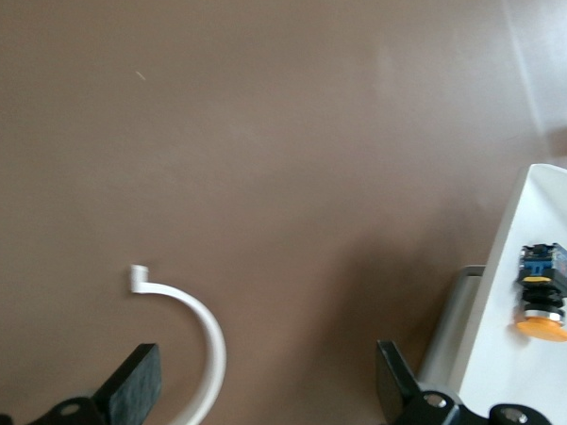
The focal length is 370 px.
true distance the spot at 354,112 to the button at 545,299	32.9 centimeters.
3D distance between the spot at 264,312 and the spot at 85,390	19.2 centimeters.
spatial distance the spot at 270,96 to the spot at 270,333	29.1 centimeters.
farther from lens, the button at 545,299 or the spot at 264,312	The spot at 264,312.
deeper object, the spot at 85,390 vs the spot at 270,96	The spot at 270,96.
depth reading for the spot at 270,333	43.5 centimeters.
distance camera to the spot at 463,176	63.3 centimeters.
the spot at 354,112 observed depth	52.5 centimeters.
